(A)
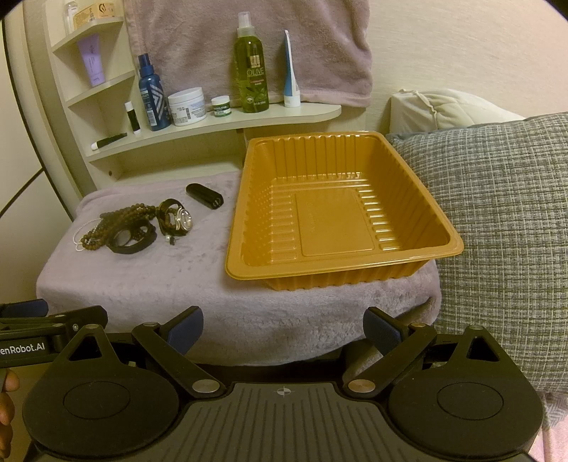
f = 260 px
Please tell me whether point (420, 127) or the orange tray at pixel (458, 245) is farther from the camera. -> Point (420, 127)
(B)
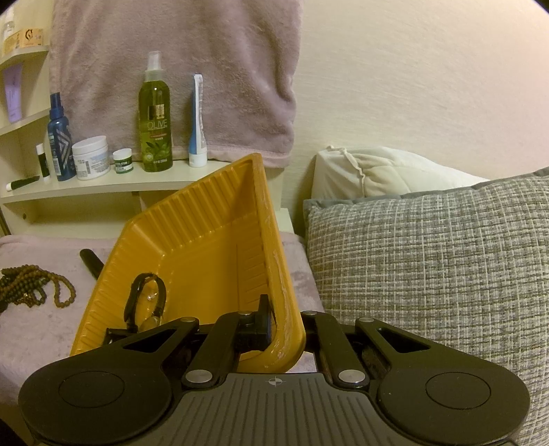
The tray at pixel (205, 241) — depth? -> 312 millimetres
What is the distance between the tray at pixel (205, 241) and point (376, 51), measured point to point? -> 419 millimetres
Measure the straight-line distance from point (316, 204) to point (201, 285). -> 226 millimetres
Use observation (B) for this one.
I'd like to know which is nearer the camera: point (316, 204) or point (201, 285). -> Point (201, 285)
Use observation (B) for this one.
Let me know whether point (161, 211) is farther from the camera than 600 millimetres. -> No
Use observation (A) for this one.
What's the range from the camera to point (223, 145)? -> 495 millimetres
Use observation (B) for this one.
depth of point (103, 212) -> 420 millimetres
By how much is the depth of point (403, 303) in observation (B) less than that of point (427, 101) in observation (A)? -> 141 millimetres
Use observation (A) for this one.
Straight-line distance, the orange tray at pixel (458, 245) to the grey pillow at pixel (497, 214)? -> 98 millimetres
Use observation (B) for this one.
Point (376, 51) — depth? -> 357 millimetres
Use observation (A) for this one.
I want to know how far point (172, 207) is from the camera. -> 384 millimetres
